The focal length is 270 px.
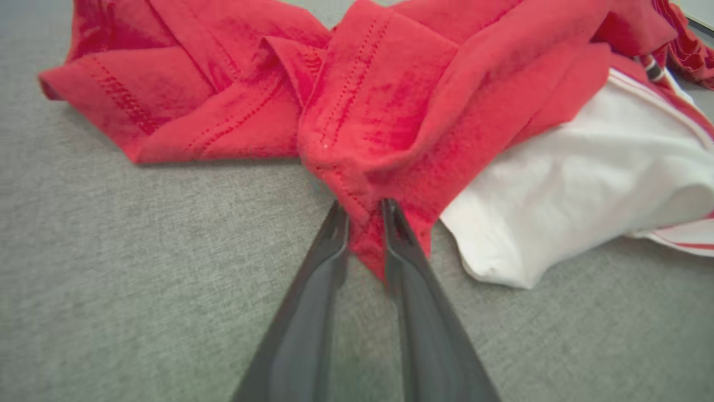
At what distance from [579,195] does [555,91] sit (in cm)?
3.9

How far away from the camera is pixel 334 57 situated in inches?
4.16

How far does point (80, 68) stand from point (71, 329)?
0.088 meters

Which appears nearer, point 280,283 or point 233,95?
point 280,283

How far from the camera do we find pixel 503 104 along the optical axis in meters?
0.096

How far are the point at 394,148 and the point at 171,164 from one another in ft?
0.292

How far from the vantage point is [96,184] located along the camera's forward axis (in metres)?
0.099

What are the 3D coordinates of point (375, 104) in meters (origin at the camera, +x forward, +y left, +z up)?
(0.105, -0.008, 0.034)

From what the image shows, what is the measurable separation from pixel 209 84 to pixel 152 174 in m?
0.043

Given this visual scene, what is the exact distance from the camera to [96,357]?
71mm

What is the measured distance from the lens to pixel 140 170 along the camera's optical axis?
10.6 cm

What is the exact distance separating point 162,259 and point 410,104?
0.103 meters

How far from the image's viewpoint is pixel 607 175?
0.088 meters

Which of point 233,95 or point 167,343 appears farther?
point 233,95

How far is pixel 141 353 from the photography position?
0.074 metres

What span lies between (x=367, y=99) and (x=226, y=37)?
0.074 meters

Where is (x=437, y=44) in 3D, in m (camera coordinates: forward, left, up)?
(0.106, -0.032, 0.058)

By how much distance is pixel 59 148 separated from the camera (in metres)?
0.106

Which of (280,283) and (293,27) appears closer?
(280,283)

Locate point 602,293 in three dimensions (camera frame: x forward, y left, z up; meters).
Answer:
(0.112, -0.106, -0.043)

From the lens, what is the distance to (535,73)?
97mm
